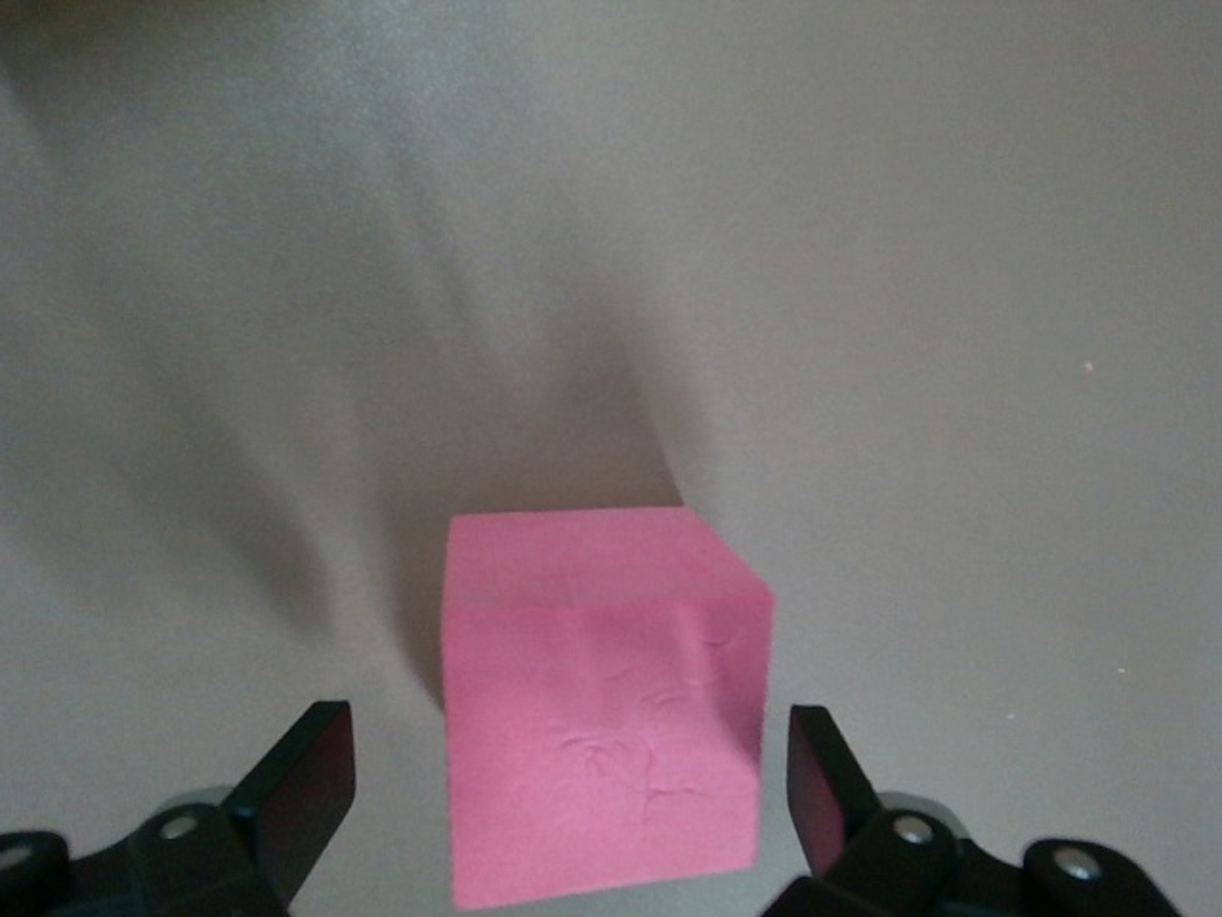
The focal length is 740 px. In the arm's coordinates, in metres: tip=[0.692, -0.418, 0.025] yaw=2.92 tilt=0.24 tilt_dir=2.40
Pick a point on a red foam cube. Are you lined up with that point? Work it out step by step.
Red foam cube: pixel (596, 751)
Spot straight below the gripper: (570, 746)
Offset right in the picture ≈ 0.000 m
Offset up in the picture ≈ 0.021 m
Picture right, in the arm's axes = (cos(yaw), sin(yaw)) = (cos(2.92), sin(2.92)) = (-0.976, 0.220)
Picture up, in the arm's axes = (-sin(yaw), cos(yaw)) = (-0.220, -0.976)
Move = offset right * picture right + offset up * picture up = 0.000 * (-0.976, 0.220) + 0.021 * (-0.220, -0.976) = (-0.005, -0.020) m
New position = tip + move = (0.692, -0.418) + (-0.005, -0.020) = (0.687, -0.438) m
Length of the move = sqrt((-0.005)^2 + (-0.020)^2) = 0.021 m
Lined up (within 0.02 m)? 0.021 >= 0.02, so no
